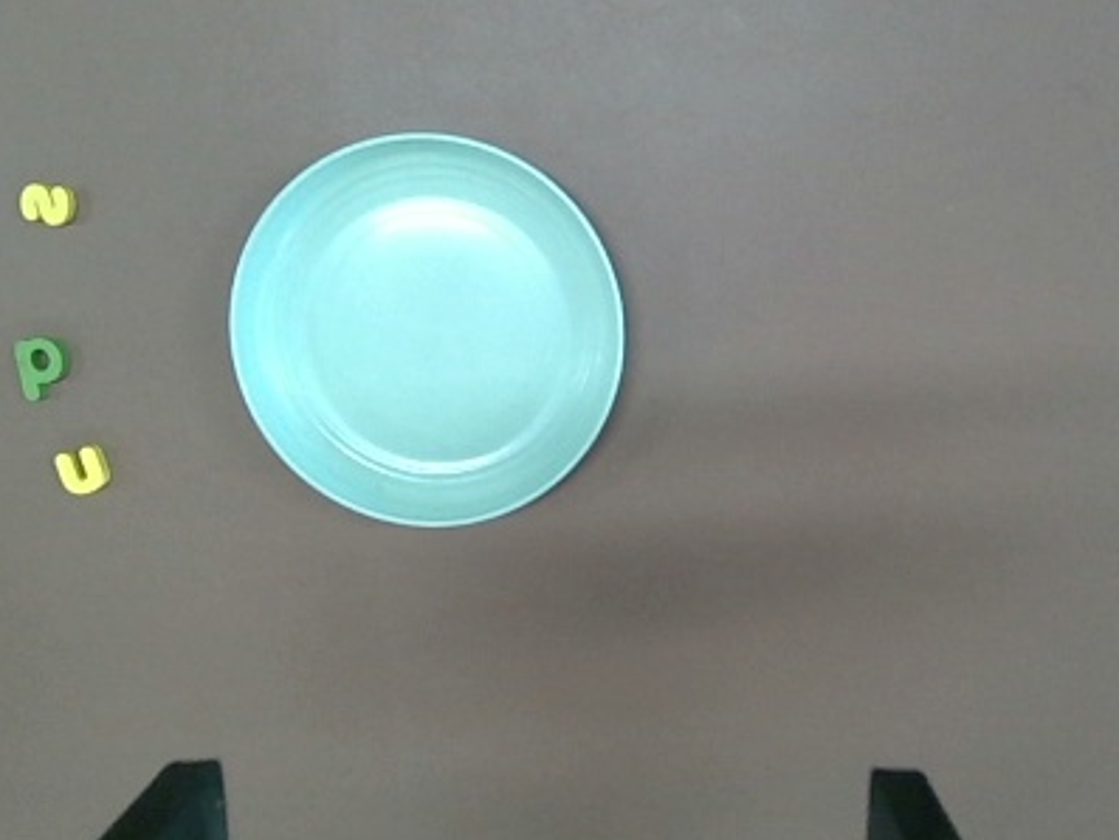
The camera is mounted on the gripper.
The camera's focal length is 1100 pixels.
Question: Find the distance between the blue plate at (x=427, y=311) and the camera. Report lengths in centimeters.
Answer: About 56.4 cm from the camera.

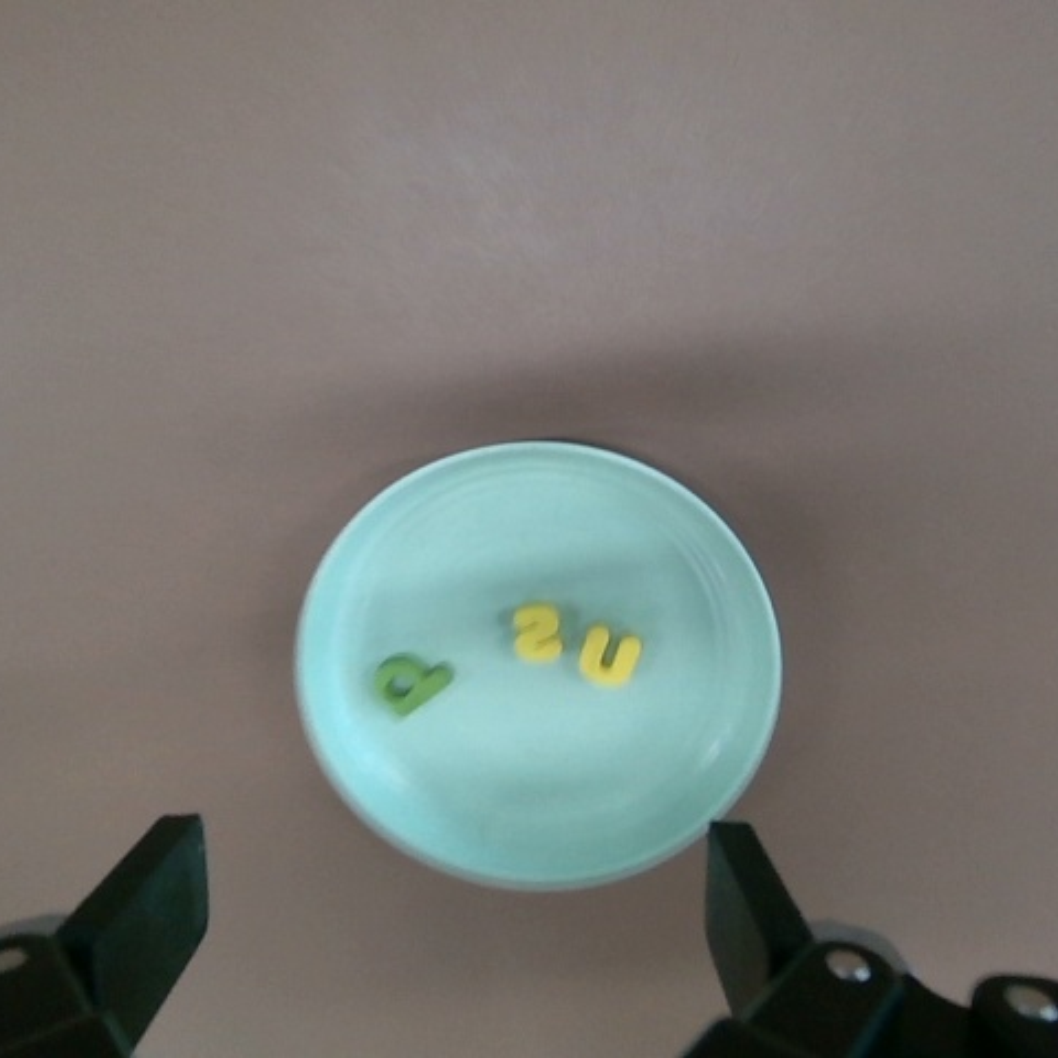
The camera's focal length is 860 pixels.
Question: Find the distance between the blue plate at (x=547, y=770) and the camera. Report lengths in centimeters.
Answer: About 38.4 cm from the camera.

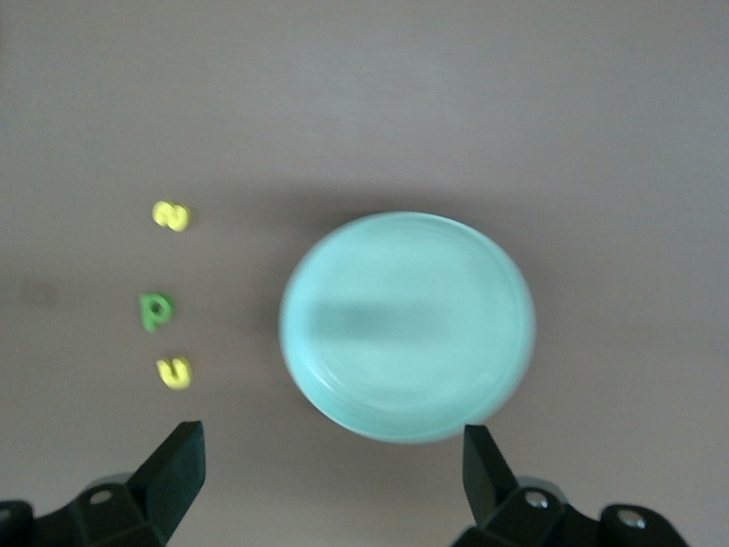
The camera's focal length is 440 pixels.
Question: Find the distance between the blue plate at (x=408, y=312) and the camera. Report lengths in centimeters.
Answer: About 36.7 cm from the camera.

